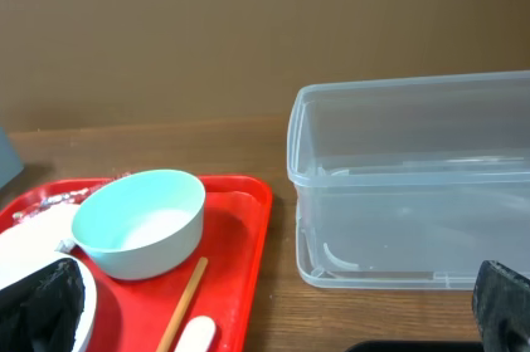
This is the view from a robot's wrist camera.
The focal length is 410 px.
### How much space is there between your fingertips and the bowl @ (x=137, y=221)? Use mm.
~344 mm

### How far off are the gripper fingertips from the wooden chopstick? Use mm.
~263 mm

